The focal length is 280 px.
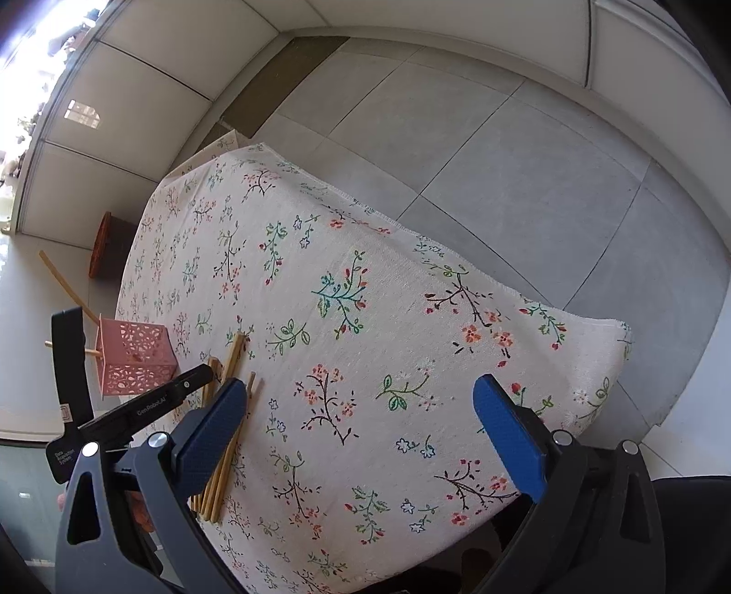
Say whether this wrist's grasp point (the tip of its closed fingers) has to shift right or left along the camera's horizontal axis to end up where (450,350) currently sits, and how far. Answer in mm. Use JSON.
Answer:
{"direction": "right", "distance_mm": 48}

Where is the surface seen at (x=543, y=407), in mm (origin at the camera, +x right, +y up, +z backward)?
(97, -56, -119)

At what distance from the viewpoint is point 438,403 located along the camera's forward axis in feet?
0.48

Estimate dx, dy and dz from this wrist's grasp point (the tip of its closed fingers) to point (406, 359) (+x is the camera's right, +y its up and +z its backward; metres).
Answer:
(0.025, 0.003, -0.031)

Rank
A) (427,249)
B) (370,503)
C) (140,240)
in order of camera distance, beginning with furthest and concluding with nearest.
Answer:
(140,240), (427,249), (370,503)

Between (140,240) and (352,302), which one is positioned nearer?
(352,302)

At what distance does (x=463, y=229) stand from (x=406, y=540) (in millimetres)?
412

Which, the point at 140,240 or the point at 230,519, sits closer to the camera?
the point at 230,519

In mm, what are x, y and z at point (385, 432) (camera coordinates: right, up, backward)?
(15, -80, -160)

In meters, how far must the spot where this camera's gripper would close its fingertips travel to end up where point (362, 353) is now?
0.04

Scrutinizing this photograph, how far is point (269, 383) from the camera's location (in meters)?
0.21

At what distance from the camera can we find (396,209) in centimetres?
47.3

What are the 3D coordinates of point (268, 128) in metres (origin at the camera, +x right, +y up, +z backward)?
(-0.279, 0.523, -0.700)

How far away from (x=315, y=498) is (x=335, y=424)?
0.07 m

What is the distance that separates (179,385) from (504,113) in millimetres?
615

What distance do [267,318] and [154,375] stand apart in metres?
0.20

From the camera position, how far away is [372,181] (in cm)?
50.3

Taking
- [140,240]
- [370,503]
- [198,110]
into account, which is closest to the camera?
[370,503]

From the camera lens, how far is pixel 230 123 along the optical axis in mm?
832

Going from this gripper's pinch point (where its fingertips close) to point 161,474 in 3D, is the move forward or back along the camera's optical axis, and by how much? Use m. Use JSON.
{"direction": "back", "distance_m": 0.081}

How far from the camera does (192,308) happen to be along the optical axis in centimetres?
28.1

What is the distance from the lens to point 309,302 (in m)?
0.20

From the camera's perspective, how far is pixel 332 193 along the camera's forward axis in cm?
26.2

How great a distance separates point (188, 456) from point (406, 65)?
78.2 centimetres

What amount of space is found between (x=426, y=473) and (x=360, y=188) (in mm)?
493

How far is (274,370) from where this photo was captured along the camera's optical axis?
0.21m
